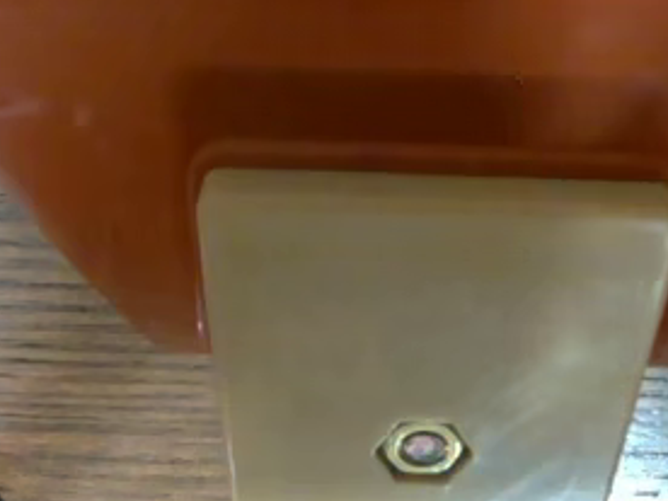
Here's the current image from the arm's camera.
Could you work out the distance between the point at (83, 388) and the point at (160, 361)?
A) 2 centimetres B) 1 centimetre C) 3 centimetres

B)

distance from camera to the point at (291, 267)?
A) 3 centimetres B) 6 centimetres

B)

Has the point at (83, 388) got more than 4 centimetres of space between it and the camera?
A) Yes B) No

A)

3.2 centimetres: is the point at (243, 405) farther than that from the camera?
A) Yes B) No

A)

